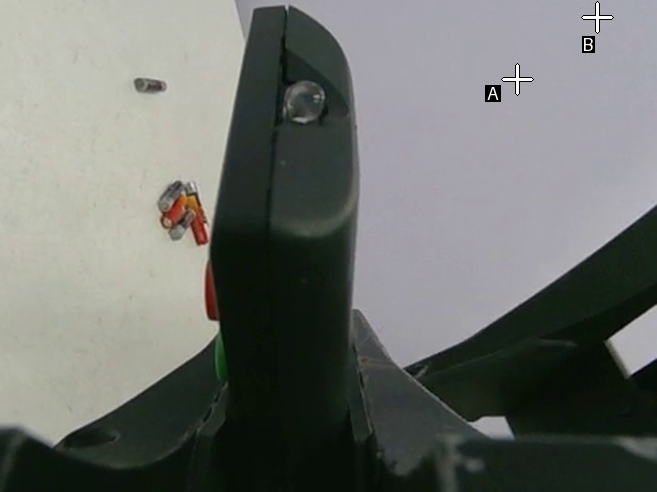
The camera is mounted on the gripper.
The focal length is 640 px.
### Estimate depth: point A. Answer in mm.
Point A sits about 832 mm away.

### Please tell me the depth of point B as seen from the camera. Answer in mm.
Roughly 814 mm from the viewpoint.

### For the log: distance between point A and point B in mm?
Straight line: 125 mm.

